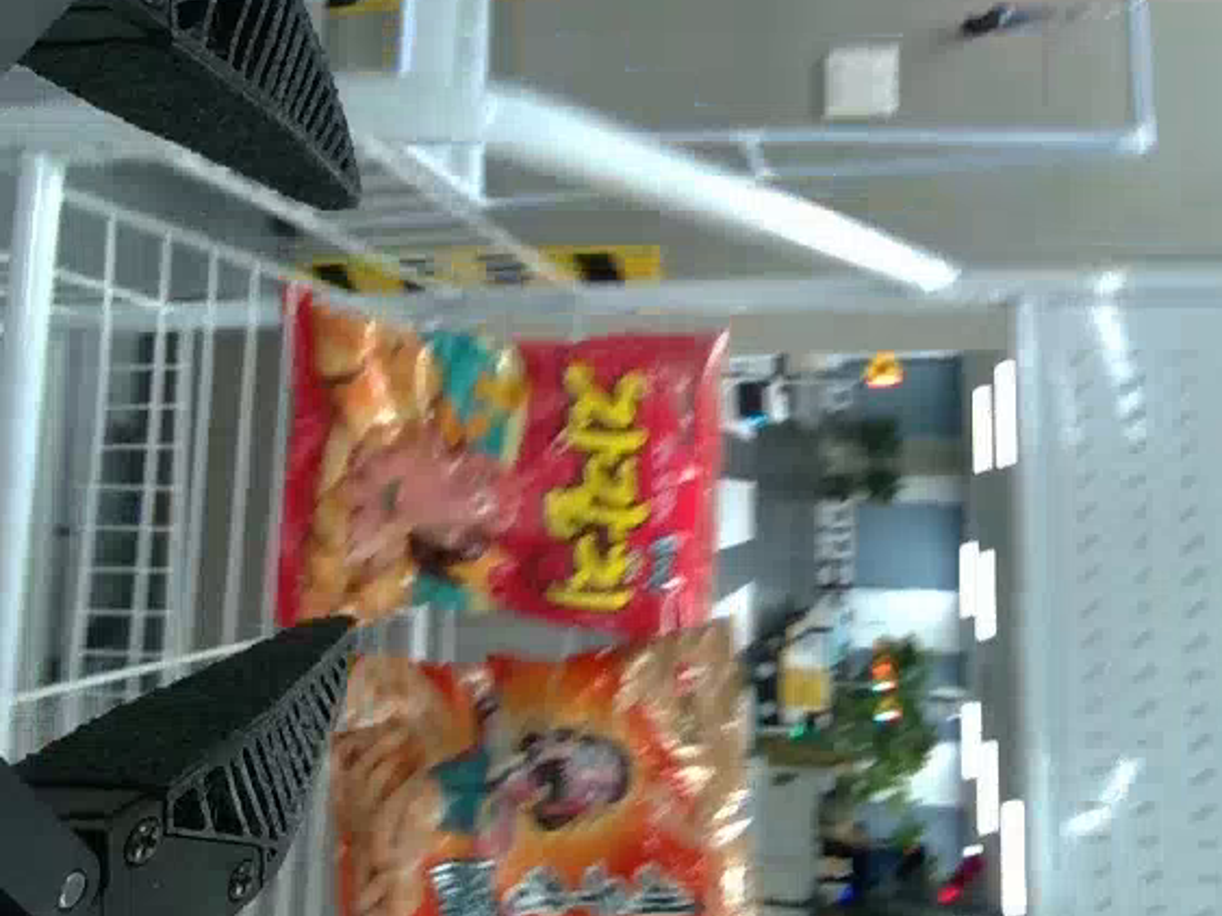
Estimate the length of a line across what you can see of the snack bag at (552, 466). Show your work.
Physical size ≈ 21.1 cm
Endpoints: (290, 456), (715, 473)
Size in pixels = √((715 − 290)² + (473 − 456)²) = 425 px
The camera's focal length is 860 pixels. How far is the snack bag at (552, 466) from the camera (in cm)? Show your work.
Depth = focal length × physical size / size in pixels = 860 × 21.1 / 425 = 42.7 cm
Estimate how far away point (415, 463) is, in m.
0.396
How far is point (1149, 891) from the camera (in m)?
0.411
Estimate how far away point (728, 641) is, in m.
0.447
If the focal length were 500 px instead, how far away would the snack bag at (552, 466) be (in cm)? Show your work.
Depth = focal length × physical size / size in pixels = 500 × 21.1 / 425 = 24.8 cm
